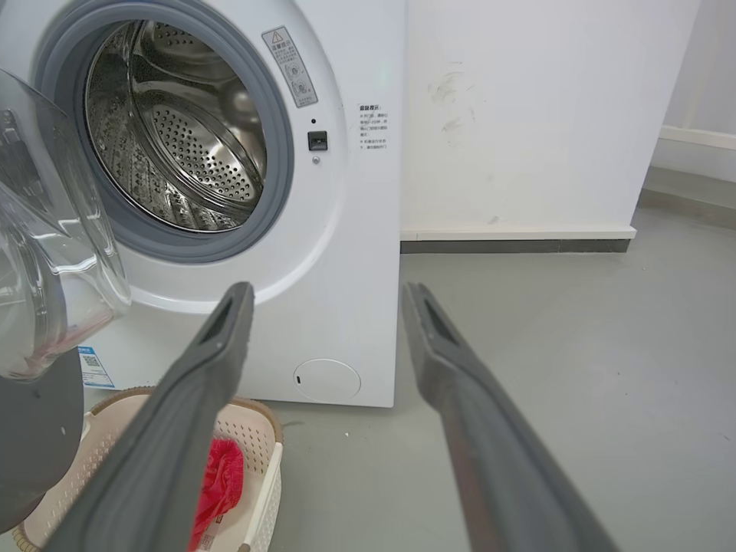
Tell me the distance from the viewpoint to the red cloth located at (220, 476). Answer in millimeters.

I'd estimate 517 mm.

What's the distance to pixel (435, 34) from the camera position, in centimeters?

It's about 87.7 cm away.

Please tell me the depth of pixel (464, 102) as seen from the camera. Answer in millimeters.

I'd estimate 955 mm.

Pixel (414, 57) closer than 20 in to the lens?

No.

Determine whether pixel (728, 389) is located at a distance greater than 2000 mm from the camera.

No.

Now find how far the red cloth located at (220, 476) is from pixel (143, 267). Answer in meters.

Approximately 0.329 m.

